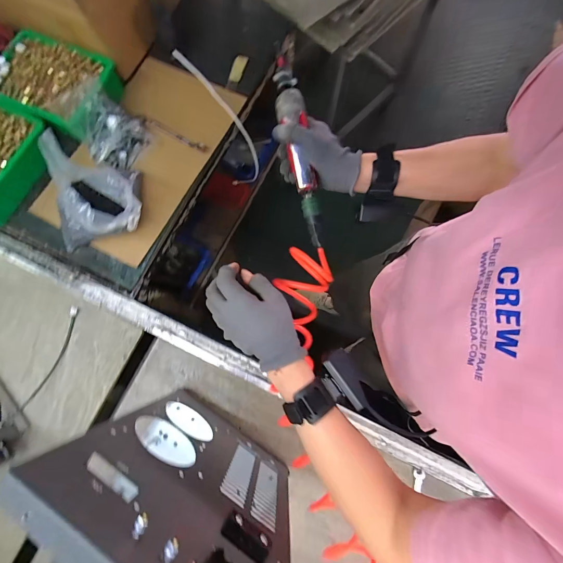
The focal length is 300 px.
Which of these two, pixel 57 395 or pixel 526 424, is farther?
pixel 57 395

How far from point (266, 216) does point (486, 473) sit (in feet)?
3.327

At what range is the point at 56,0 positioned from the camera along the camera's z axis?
1.922 ft

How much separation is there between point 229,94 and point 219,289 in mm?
581

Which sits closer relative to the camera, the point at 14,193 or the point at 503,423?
the point at 503,423

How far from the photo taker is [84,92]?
2.006 ft

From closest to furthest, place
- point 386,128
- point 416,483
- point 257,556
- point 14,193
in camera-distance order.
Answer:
point 257,556
point 416,483
point 14,193
point 386,128

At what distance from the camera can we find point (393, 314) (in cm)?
41.8

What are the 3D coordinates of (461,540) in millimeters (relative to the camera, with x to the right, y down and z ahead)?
(130, 187, 218)

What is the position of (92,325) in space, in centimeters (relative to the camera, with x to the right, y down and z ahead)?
(-39.1, 9.2, 62.5)

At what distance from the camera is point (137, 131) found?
0.668m

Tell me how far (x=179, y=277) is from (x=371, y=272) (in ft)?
2.050

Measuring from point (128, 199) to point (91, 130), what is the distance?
0.765 ft

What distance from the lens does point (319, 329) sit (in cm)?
130.7

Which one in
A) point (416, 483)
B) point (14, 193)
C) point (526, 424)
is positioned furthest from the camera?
point (14, 193)

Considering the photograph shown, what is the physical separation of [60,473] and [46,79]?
31.22 inches

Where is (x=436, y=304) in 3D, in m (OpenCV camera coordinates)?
(0.155, 0.023, 0.302)

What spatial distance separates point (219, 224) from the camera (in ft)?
3.502

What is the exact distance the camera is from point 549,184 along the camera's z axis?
20.8cm

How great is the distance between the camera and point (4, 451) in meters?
0.533

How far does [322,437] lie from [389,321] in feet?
0.632

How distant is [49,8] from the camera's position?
611 millimetres

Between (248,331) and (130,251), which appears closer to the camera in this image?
(248,331)
